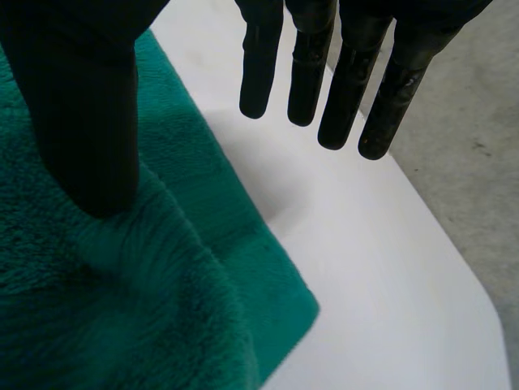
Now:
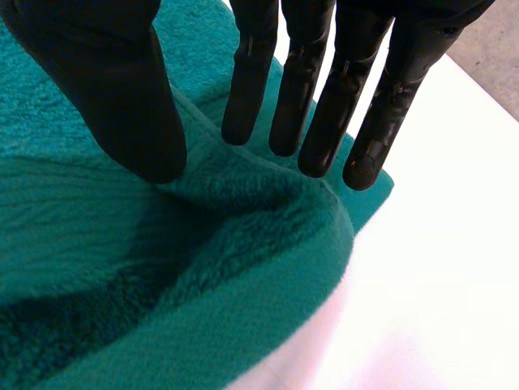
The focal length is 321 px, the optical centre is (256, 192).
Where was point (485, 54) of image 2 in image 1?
[423, 164]
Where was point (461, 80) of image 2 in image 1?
[400, 184]
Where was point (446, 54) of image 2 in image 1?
[391, 156]
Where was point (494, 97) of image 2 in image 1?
[426, 204]
